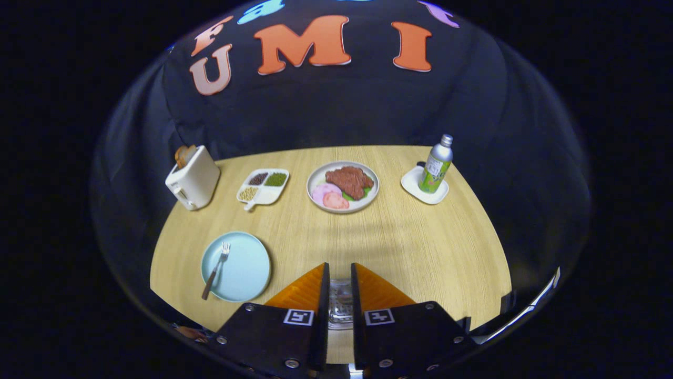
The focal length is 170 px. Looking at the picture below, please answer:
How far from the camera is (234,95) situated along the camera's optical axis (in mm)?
509

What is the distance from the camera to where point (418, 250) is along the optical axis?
0.343 meters

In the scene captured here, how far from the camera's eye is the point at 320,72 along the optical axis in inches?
18.14

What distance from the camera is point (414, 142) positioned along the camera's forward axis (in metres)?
0.702

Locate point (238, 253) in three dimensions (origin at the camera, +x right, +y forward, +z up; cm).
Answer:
(-25.2, 34.8, -16.3)

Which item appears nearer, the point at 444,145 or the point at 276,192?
the point at 444,145

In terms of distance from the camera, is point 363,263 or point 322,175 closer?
point 363,263

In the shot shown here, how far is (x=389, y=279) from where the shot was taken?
301mm

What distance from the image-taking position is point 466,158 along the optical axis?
733 mm

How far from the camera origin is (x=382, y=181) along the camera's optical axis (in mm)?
521

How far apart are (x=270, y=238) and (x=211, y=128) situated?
30.79 inches

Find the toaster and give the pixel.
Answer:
(192, 178)

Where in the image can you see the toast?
[184,155]

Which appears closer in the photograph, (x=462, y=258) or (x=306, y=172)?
(x=462, y=258)

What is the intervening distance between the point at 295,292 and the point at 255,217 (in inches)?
16.05

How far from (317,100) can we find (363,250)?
610mm

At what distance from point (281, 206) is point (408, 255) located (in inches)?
14.24

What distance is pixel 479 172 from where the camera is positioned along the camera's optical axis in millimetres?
747

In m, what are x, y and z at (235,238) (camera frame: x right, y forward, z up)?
(-0.272, 0.371, -0.123)
